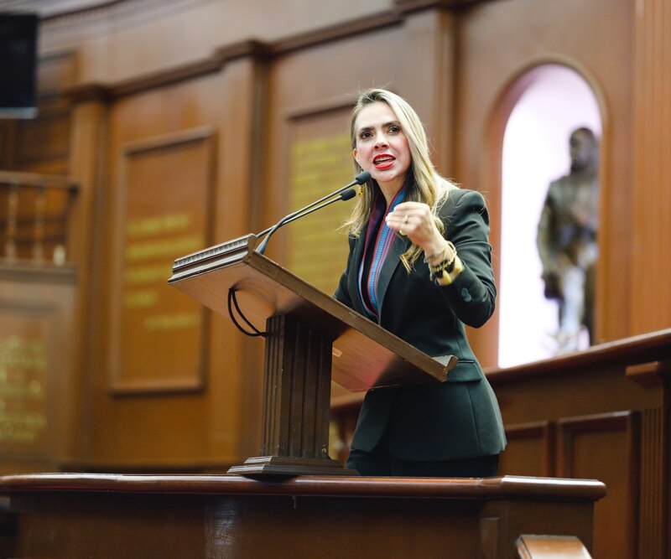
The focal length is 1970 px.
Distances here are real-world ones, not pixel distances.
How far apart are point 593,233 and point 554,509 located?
810cm

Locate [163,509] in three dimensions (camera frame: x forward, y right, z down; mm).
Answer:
(3770, -329, 440)

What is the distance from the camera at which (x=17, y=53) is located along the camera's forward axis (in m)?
14.0

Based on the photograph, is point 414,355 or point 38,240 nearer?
point 414,355

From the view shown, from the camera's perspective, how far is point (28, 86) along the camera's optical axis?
546 inches

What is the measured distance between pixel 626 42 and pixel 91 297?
17.4 feet

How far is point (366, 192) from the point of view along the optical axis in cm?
426

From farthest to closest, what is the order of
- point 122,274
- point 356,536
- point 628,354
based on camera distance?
1. point 122,274
2. point 628,354
3. point 356,536

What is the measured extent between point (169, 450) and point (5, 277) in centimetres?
185

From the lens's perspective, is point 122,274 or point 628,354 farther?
point 122,274

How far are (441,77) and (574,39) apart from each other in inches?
40.9

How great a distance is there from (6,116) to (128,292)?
5.26 feet

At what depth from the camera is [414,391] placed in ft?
12.5

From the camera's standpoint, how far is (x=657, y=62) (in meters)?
9.17

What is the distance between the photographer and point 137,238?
1355 cm

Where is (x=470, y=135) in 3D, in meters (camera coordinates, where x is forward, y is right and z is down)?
(10.98, 0.75, -0.80)

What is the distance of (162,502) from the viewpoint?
12.4ft

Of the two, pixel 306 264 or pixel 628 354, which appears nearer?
pixel 628 354

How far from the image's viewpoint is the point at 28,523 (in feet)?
13.8

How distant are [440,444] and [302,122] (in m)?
8.79

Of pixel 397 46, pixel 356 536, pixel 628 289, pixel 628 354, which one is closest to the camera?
pixel 356 536

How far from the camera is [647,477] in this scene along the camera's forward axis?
5046 mm

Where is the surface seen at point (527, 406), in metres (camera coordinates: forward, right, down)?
(6.28, 0.61, 0.40)
